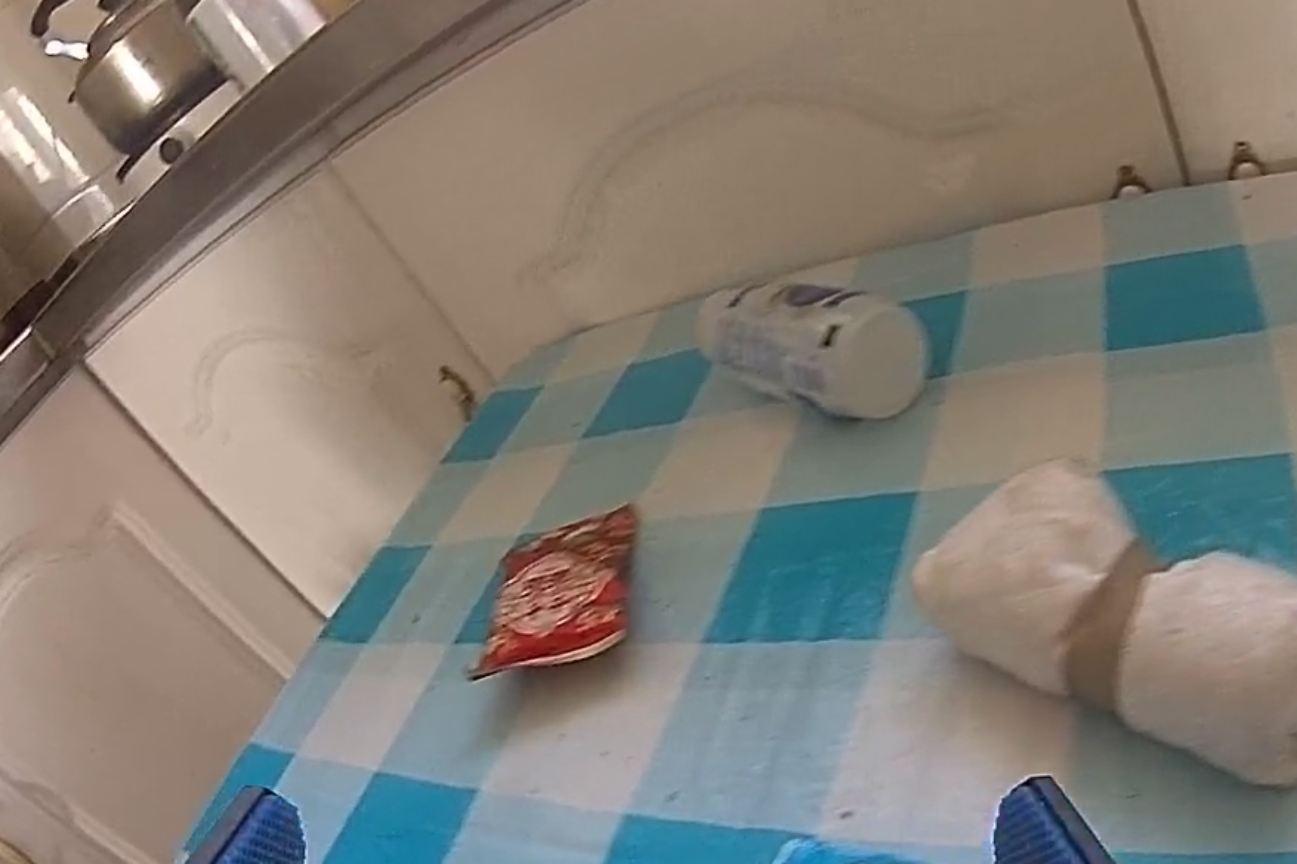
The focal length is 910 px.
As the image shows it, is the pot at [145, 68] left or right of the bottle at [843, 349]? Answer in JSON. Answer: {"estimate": "left"}
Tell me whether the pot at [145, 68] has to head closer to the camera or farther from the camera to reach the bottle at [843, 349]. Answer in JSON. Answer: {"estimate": "closer"}
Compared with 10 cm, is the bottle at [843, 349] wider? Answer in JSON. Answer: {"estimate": false}
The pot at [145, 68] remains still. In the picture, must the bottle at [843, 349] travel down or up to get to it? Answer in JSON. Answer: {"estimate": "up"}
